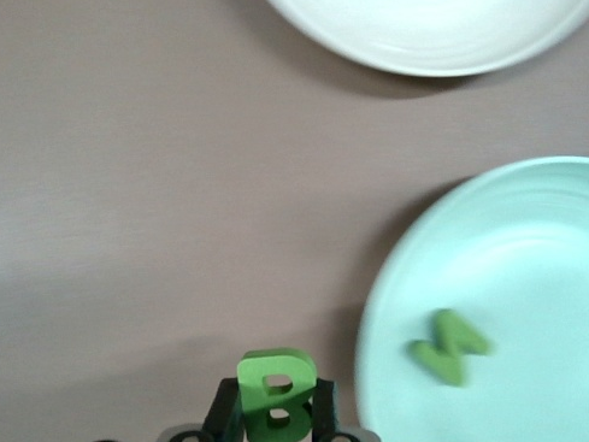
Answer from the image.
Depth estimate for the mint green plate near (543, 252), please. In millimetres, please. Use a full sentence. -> The distance from the camera to the mint green plate near (543, 252) is 238 millimetres.
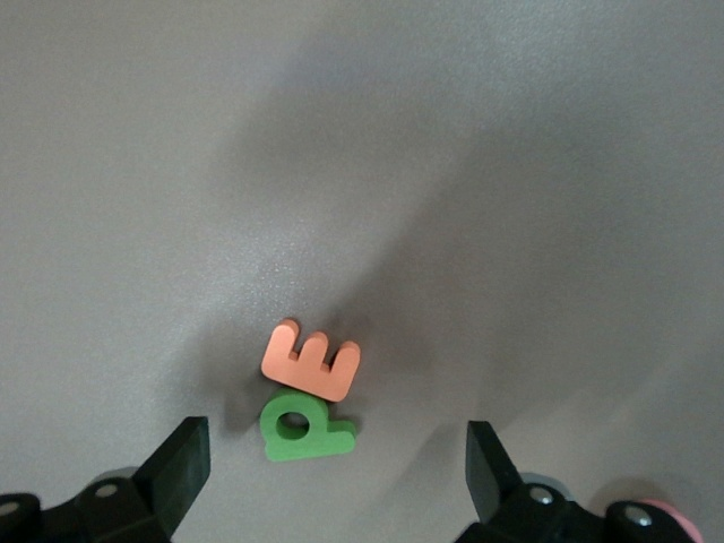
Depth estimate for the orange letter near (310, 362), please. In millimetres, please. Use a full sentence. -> The distance from the camera to the orange letter near (310, 362) is 153 millimetres.
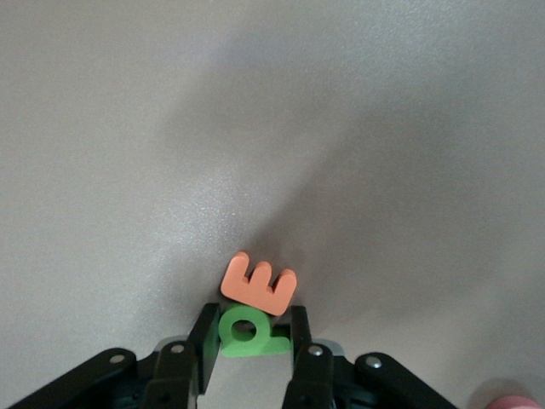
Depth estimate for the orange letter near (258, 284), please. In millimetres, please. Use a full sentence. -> The distance from the camera to the orange letter near (258, 284) is 149 millimetres.
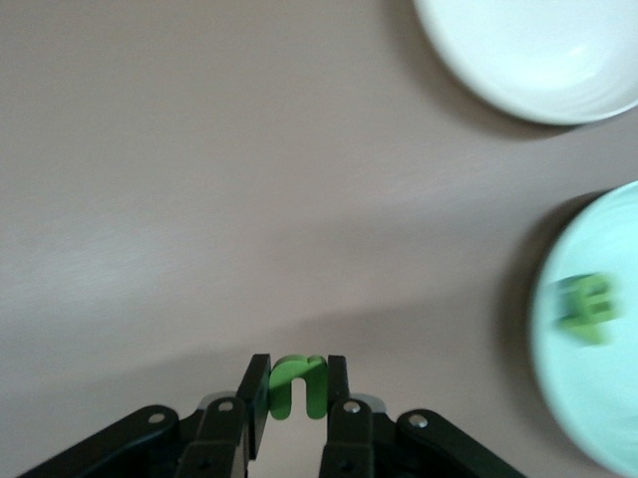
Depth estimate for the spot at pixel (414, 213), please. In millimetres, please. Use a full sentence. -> The distance from the camera to the spot at pixel (414, 213) is 250 millimetres.
